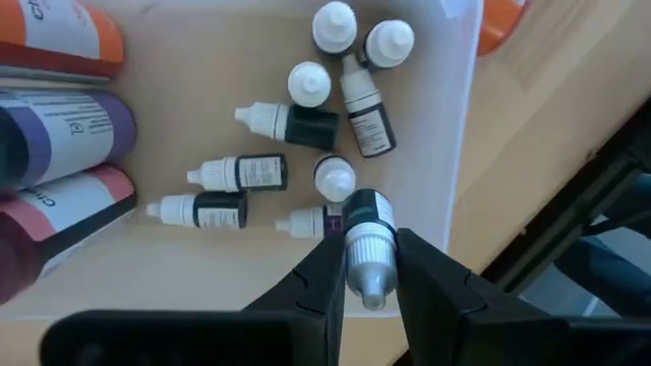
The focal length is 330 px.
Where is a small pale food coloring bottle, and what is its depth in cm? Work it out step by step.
Pixel: (245, 173)
Edge pixels: (187, 175), (287, 171)
Size in the image = √((287 - 187)² + (175 - 171)²) = 100 px
Real size ≈ 5.0 cm
Distance = focal length × real size / size in the image = 330 × 5.0 / 100 = 16.5 cm
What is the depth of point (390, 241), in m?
0.097
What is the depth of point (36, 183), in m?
0.111
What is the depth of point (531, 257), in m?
0.203
